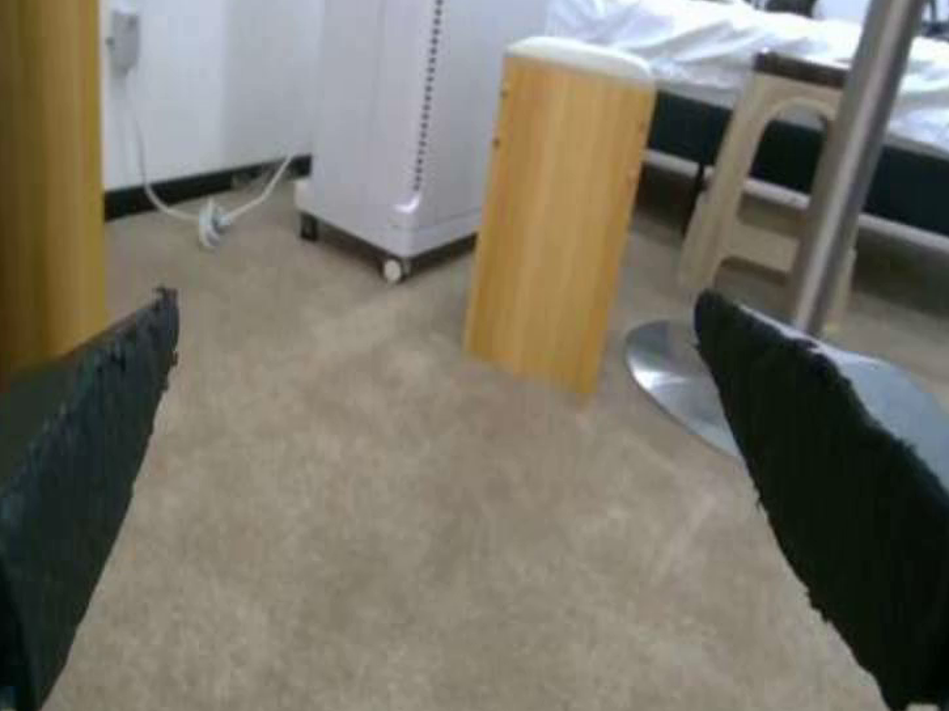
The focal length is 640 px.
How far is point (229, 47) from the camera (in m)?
1.605
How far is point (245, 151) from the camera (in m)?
1.725
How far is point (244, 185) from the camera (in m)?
1.756
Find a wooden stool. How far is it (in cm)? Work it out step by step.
Pixel: (577, 101)
Edge pixels: (485, 198), (626, 227)
Size in the image = √((626 - 485)² + (227 - 198)²) = 144 px
True size ≈ 22.6 cm
Distance from the camera = focal length · true size / size in the image = 640 · 22.6 / 144 = 100.4 cm
